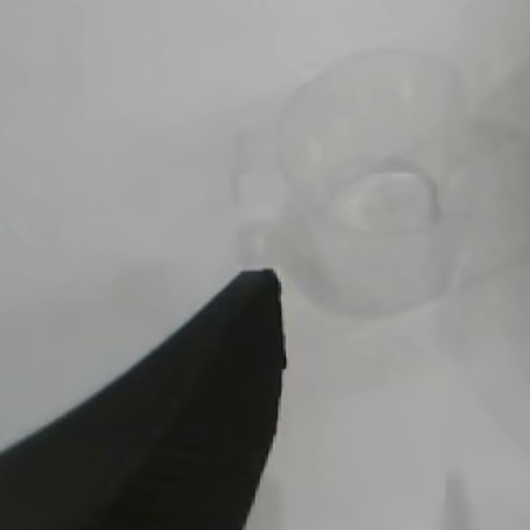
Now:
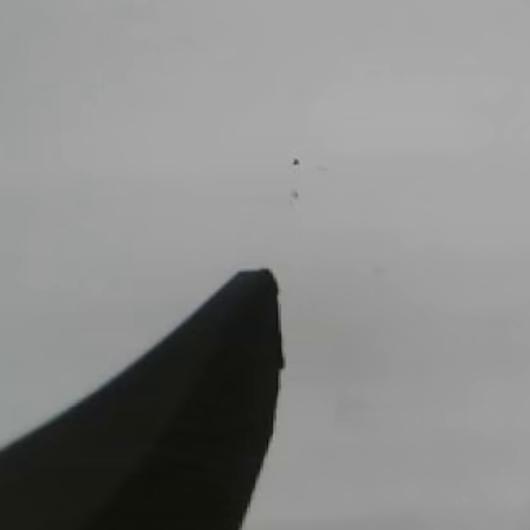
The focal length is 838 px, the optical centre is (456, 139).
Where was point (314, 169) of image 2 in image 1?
out of view
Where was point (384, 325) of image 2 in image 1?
out of view
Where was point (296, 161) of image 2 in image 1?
out of view
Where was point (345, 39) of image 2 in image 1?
out of view
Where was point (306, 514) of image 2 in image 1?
out of view
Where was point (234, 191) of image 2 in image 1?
out of view
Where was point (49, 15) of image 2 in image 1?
out of view
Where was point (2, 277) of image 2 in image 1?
out of view
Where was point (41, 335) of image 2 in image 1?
out of view
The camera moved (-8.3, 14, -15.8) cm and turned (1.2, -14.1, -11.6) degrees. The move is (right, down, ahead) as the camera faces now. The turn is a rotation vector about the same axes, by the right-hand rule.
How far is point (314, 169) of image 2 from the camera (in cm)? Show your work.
Same point in image 1: out of view, so can't triangulate
Depth ≈ 40.6 cm
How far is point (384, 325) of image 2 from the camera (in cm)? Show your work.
Same point in image 1: out of view, so can't triangulate
Depth ≈ 35.9 cm
